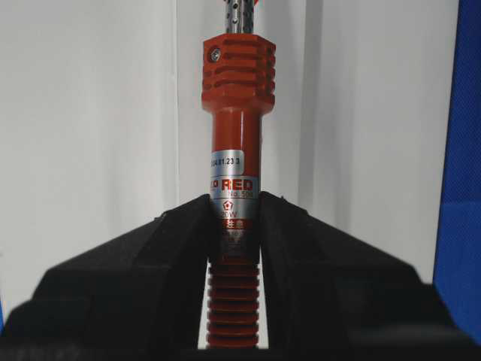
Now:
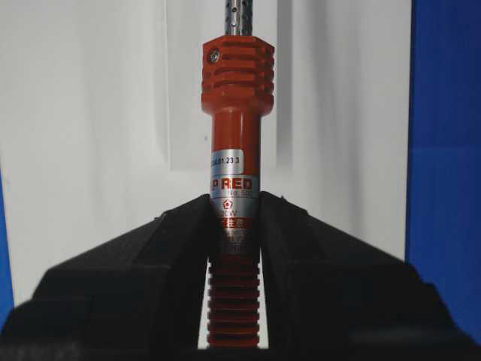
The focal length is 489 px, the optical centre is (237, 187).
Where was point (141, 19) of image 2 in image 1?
[148, 74]
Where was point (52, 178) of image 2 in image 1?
[49, 248]
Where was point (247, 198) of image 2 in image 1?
moved
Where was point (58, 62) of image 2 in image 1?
[55, 123]
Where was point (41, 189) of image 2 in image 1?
[38, 260]
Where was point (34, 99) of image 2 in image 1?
[28, 165]
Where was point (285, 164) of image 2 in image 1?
hidden
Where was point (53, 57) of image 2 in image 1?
[49, 118]
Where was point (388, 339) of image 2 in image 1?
on the gripper
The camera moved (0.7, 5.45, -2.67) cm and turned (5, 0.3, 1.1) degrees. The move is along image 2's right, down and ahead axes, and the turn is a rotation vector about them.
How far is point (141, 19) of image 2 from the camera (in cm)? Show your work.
In image 1: (148, 74)
Lens distortion: small
Without the rotation = (148, 74) rotated by (-5, -0.3, -1.1) degrees = (145, 120)
Disparity in y = 120 − 19 = 101 px
Pixels from centre = 120 − 187 = -67 px
Depth = (focal length × move down − pixels from centre × move ahead) / disparity = (489 × 5.45 − (-67) × (-2.67)) / 101 = (2665.05 − 178.89) / 101 = 2486.16 / 101 = 24.6 cm
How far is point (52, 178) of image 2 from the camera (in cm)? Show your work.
In image 1: (49, 248)
Lens distortion: small
Without the rotation = (49, 248) rotated by (-5, -0.3, -1.1) degrees = (45, 296)
Disparity in y = 296 − 178 = 118 px
Pixels from centre = 296 − 187 = 109 px
Depth = (focal length × move down − pixels from centre × move ahead) / disparity = (489 × 5.45 − 109 × (-2.67)) / 118 = (2665.05 − (-291.03)) / 118 = 2956.08 / 118 = 25.1 cm
